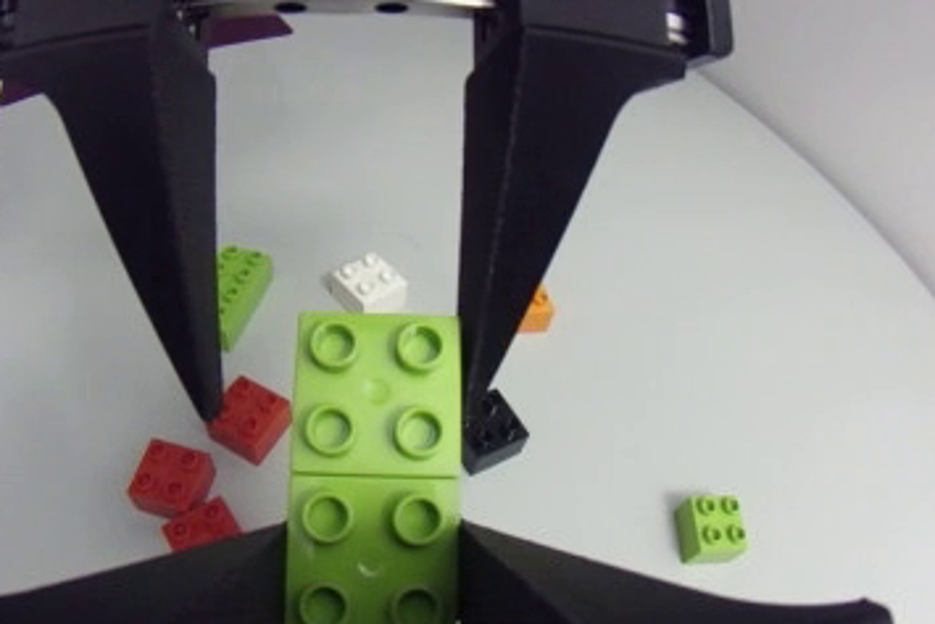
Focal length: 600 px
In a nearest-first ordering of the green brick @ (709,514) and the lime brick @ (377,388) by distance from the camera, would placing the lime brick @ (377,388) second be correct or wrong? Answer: Wrong
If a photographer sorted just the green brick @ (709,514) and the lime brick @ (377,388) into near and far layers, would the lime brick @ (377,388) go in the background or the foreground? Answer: The foreground
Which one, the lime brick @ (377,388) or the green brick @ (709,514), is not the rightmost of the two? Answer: The lime brick
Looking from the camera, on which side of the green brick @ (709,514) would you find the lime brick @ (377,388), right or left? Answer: Left
